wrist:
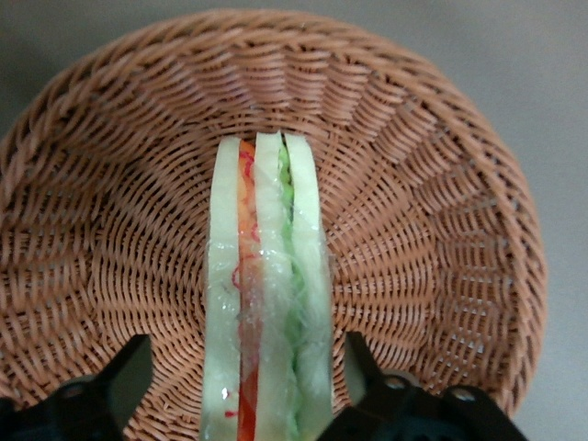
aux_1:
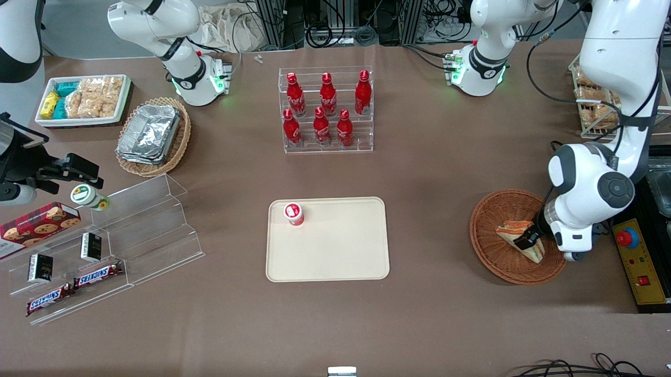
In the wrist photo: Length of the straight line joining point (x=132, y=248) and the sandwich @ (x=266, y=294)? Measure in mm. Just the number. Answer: 119
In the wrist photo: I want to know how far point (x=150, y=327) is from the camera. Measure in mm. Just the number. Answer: 224
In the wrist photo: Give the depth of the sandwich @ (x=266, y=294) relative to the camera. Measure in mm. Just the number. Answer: 133
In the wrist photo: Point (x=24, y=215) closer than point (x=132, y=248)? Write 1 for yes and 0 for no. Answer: 1
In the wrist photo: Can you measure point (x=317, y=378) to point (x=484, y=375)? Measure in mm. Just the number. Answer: 121
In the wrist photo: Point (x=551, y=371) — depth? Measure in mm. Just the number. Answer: 247
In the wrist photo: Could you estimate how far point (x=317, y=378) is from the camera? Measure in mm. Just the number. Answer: 128
